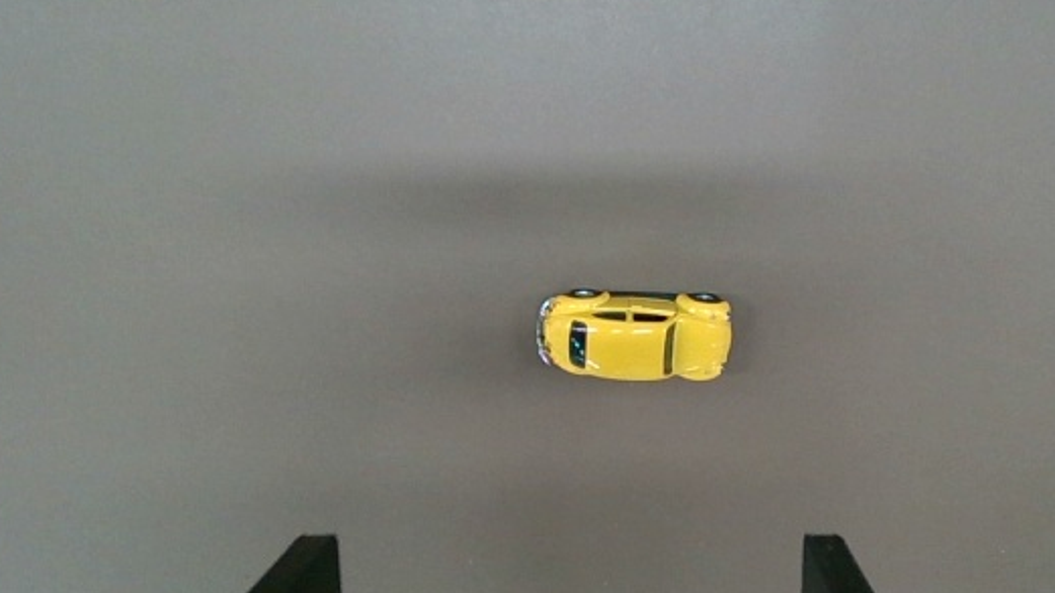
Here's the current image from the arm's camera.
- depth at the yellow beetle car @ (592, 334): 42.0 cm
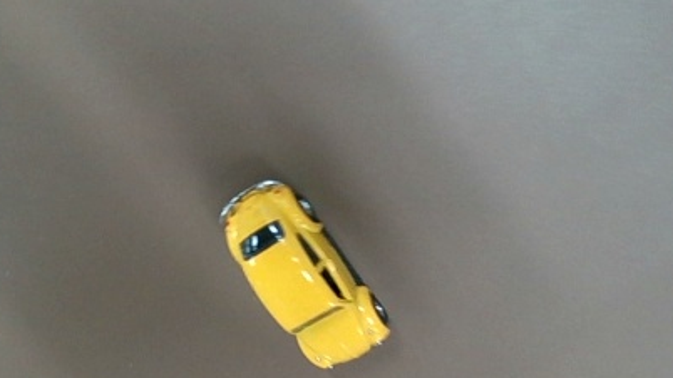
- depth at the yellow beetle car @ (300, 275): 31.8 cm
